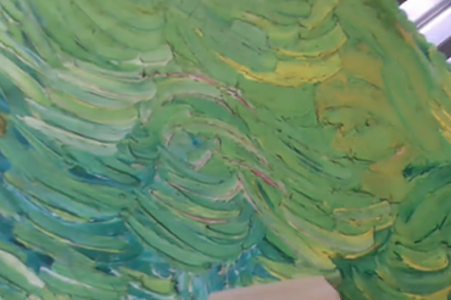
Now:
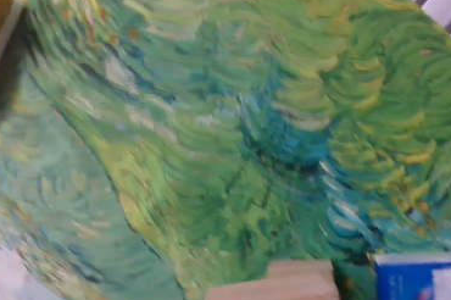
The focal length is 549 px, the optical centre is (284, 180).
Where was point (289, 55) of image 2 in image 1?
[286, 216]
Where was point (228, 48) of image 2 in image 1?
[174, 181]
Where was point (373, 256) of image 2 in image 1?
out of view
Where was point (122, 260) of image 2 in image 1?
out of view
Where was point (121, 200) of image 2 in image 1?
out of view
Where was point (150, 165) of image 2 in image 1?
out of view
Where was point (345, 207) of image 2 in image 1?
out of view
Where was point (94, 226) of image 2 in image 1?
out of view
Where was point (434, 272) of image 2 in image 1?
out of view
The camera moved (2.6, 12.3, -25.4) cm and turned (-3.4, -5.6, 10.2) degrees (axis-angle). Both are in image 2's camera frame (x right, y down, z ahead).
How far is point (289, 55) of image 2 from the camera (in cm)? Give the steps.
In image 1: (286, 216)
Lens distortion: small
Corrected for the turn = (286, 216) rotated by (3.4, 5.6, -10.2) degrees = (343, 178)
Shift in y = 178 - 55 = 123 px
Pixels from centre = 178 - 180 = -2 px
Depth = (focal length × move down - pixels from centre × move ahead) / shift = (549 × 12.3 - (-2) × (-25.4)) / 123 = (6752.7 - 50.8) / 123 = 6701.9 / 123 = 54.5 cm
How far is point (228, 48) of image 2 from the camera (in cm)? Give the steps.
In image 1: (174, 181)
Lens distortion: small
Corrected for the turn = (174, 181) rotated by (3.4, 5.6, -10.2) degrees = (228, 163)
Shift in y = 163 - 48 = 115 px
Pixels from centre = 163 - 180 = -17 px
Depth = (focal length × move down - pixels from centre × move ahead) / shift = (549 × 12.3 - (-17) × (-25.4)) / 115 = (6752.7 - 431.8) / 115 = 6320.9 / 115 = 55.0 cm
